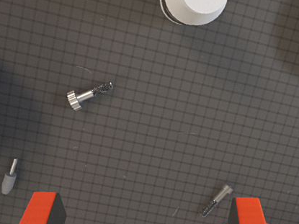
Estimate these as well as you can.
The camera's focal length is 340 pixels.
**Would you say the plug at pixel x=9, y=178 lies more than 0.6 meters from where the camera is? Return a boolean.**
false

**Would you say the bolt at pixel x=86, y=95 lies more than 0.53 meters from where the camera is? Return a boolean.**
false

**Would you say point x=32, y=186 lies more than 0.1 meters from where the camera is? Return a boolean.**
true

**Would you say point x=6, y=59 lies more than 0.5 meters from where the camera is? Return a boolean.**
false

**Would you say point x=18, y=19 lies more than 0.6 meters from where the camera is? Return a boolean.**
false

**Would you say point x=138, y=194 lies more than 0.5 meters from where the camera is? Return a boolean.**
false

